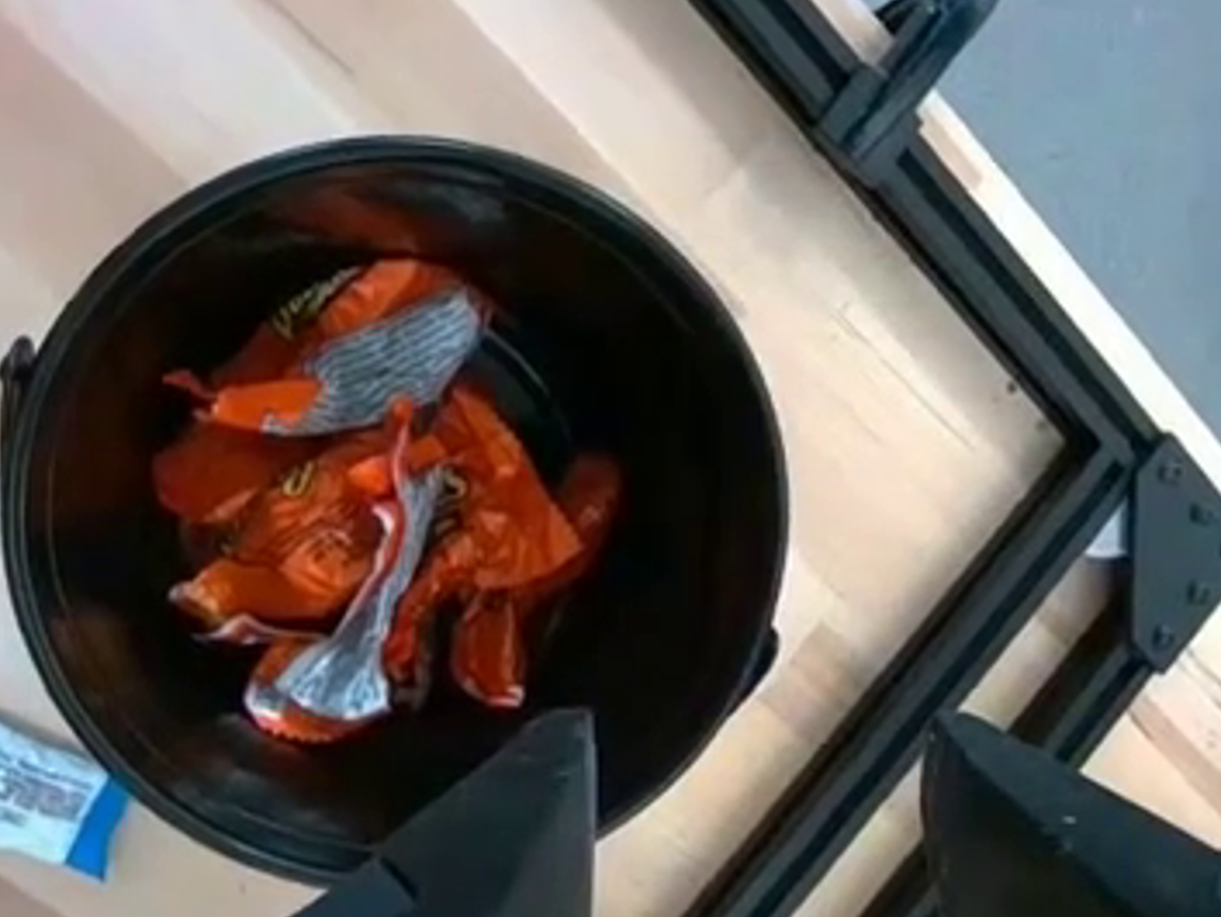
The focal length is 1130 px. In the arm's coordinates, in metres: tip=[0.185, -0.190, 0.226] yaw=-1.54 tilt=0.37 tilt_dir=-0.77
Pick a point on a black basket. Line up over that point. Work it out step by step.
Black basket: pixel (67, 351)
Where the gripper would land: (531, 582)
Error right in the picture ~ -0.088 m
Error up in the picture ~ 0.049 m
Picture right, in the arm's axes = (cos(yaw), sin(yaw)) = (cos(-1.54), sin(-1.54)) = (0.031, -1.000)
Picture up, in the arm's axes = (-sin(yaw), cos(yaw)) = (1.000, 0.031)
Move = error right * picture right + error up * picture up = -0.088 * (0.031, -1.000) + 0.049 * (1.000, 0.031) = (0.046, 0.090) m
Target = tip + move = (0.185, -0.190) + (0.046, 0.090) = (0.231, -0.100) m
Length of the move = sqrt(0.046**2 + 0.090**2) = 0.101 m
Lined up to begin with (within 0.02 m)? 0.101 >= 0.02, so no
